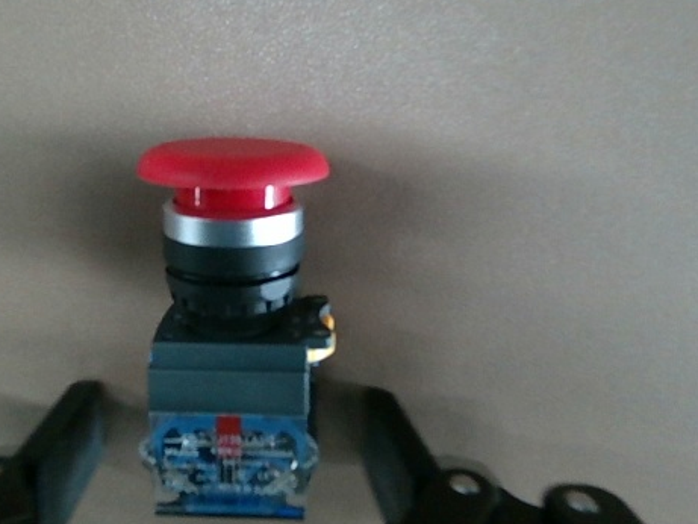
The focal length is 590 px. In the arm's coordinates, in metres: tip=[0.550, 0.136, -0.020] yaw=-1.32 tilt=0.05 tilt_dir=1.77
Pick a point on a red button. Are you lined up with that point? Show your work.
Red button: pixel (221, 177)
Going straight down, the gripper lands at: (236, 412)
Error right in the image ≈ 0.005 m (measured in the arm's xy plane; from this camera angle, the point appears left of the landing spot)
Error up in the image ≈ 0.070 m
Image right, in the arm's axes = (cos(yaw), sin(yaw)) = (cos(-1.32), sin(-1.32)) = (0.248, -0.969)
Image up, in the arm's axes = (-sin(yaw), cos(yaw)) = (0.969, 0.248)
Move = error right × image right + error up × image up = 0.005 × (0.248, -0.969) + 0.070 × (0.969, 0.248) = (0.069, 0.013) m
New position = tip + move = (0.550, 0.136) + (0.069, 0.013) = (0.619, 0.149) m
Distance to move = √(0.069² + 0.013²) = 0.070 m
Lined up (within 0.02 m)? 0.070 ≥ 0.02, so no
